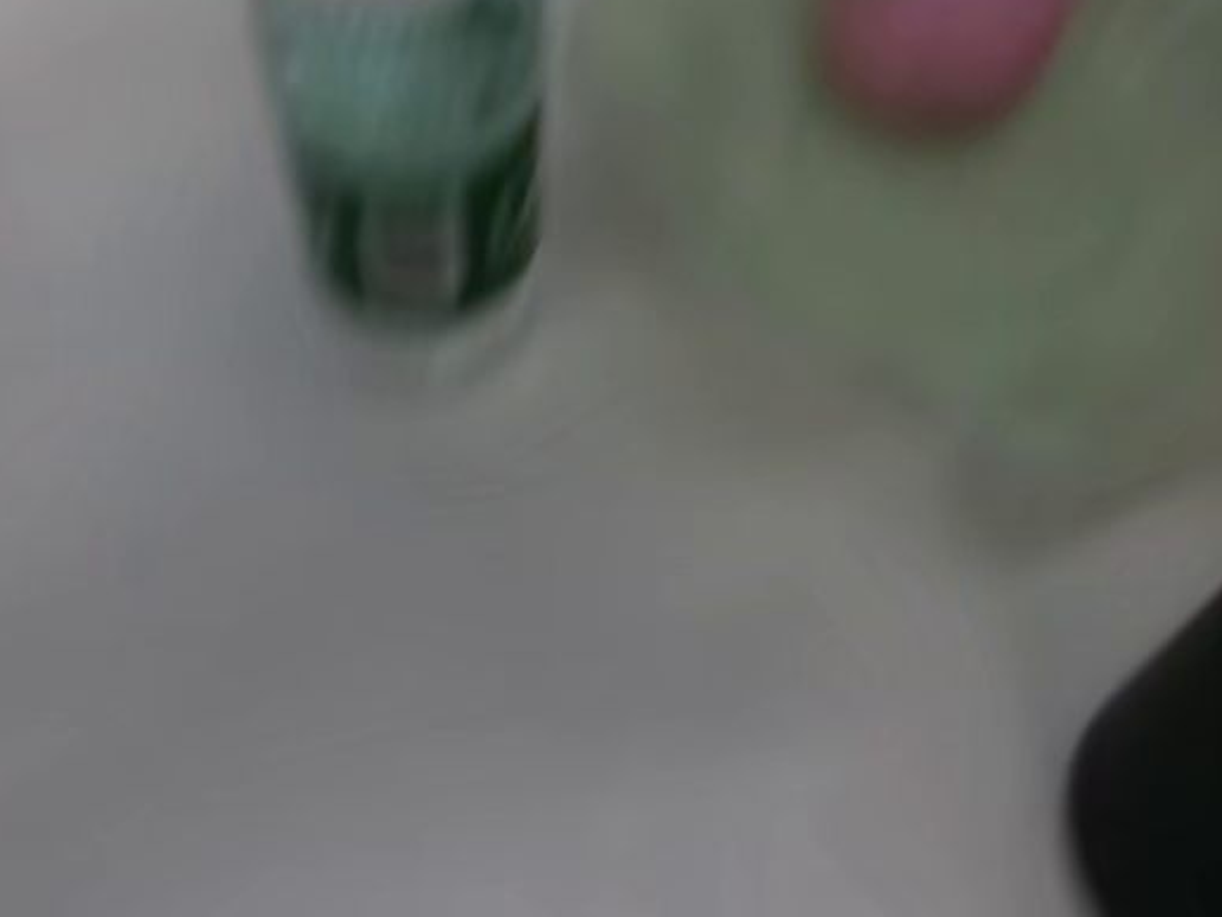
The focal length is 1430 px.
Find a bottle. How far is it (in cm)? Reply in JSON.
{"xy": [408, 133], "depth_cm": 28.5}
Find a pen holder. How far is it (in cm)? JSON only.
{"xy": [1182, 773], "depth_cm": 25.6}
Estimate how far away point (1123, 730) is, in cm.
28.4
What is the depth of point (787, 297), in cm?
37.5
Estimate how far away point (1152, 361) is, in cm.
36.0
